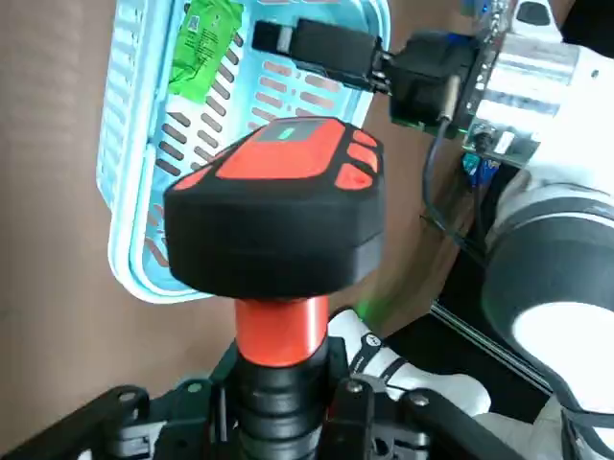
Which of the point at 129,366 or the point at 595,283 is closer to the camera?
the point at 595,283

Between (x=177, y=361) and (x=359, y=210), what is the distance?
644mm

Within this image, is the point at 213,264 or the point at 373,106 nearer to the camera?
the point at 213,264

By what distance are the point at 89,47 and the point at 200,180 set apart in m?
0.36

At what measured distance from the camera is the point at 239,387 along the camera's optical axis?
0.12 m

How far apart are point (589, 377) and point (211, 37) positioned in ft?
1.46

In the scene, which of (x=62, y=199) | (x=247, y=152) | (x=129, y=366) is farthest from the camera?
(x=129, y=366)

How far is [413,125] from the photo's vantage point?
27.2 cm

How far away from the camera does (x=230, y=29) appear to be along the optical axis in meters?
0.40

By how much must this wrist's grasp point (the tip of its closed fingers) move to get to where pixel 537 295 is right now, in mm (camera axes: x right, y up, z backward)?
(154, 12, -78)

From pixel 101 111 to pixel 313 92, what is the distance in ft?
0.76

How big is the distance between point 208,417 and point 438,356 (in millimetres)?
1397

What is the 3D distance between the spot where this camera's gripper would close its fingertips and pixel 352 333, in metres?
0.80

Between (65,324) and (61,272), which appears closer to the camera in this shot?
(61,272)

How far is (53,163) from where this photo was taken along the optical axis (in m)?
0.38

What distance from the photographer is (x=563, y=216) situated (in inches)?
9.71

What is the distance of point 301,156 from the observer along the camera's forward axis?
0.11 meters

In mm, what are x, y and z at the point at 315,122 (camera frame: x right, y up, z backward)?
(3, 45, -148)

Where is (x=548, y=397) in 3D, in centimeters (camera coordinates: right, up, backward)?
(80.7, -54.6, -124.2)

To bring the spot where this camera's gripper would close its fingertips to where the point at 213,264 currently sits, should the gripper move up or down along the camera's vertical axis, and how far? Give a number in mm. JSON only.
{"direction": "up", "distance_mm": 44}

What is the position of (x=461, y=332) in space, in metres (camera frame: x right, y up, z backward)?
(0.588, -0.372, -1.422)

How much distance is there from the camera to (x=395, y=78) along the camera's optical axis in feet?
0.85

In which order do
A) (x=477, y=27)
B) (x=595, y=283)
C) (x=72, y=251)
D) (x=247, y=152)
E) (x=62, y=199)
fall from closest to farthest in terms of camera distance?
1. (x=247, y=152)
2. (x=595, y=283)
3. (x=477, y=27)
4. (x=62, y=199)
5. (x=72, y=251)

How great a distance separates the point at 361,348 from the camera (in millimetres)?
896

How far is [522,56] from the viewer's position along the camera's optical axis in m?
0.23

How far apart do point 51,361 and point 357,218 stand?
55.6cm

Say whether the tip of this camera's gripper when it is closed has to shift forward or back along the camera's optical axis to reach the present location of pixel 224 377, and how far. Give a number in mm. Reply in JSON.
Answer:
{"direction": "back", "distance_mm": 41}
